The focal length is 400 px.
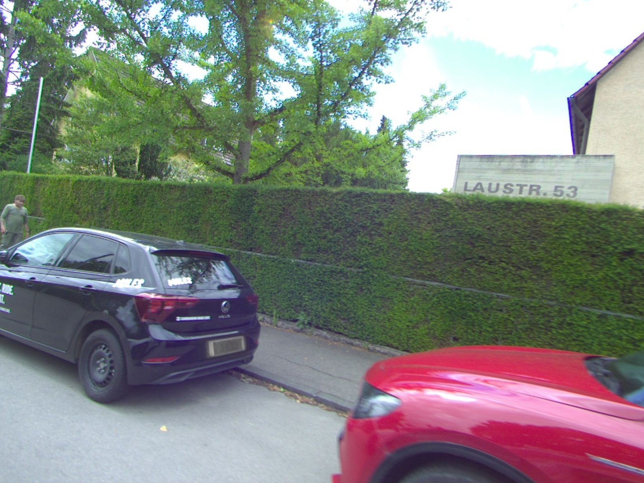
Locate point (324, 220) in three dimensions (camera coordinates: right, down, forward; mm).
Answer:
(39, -337, 6594)

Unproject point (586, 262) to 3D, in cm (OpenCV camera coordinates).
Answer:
(311, 24, 468)

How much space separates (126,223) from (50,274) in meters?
5.98

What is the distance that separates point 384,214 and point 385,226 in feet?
0.57

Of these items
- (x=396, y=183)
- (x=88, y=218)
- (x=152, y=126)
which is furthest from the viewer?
(x=396, y=183)

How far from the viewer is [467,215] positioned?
540 cm

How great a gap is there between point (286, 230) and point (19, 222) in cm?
746

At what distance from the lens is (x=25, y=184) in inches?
478

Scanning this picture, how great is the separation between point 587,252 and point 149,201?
8286mm

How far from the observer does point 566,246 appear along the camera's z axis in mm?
4762

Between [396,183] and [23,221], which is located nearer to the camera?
[23,221]

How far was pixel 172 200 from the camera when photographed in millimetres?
8604

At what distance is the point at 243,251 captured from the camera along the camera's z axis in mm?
7545

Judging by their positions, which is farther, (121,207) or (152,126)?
(121,207)

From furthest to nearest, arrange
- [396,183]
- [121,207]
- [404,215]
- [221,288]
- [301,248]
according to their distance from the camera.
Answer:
[396,183] > [121,207] > [301,248] > [404,215] > [221,288]

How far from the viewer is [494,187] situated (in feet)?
35.7

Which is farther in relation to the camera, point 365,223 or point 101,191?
point 101,191

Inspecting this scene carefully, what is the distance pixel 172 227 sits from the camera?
862 cm

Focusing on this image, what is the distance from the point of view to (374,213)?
6.11m

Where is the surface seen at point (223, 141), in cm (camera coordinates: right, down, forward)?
(-196, -191, 791)

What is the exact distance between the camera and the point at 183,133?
841cm

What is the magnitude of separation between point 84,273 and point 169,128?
4.53 m

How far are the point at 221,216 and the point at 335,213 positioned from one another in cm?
251
